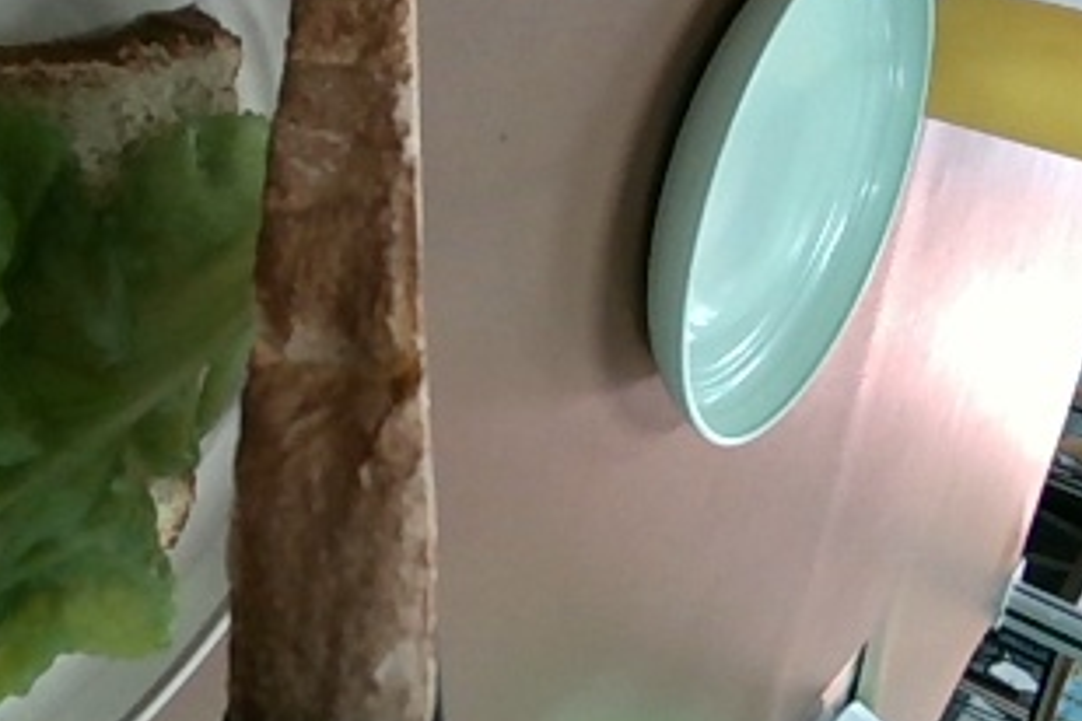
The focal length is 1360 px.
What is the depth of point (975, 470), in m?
1.08
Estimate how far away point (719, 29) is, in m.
0.45
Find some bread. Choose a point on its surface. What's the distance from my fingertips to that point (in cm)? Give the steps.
Where the fingertips would meet: at (349, 699), depth ≈ 16.4 cm
Bread: at (334, 547), depth ≈ 12.1 cm
Forward = object depth - fingertip depth = 12.1 - 16.4 = -4.3 cm
Right of the fingertips ≈ 0.1 cm
Down from the fingertips ≈ -3.0 cm
Distance = √(forward² + right² + down²) = √((-4.3)² + 0.1² + (-3.0)²) = 5.2 cm
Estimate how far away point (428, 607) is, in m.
0.12
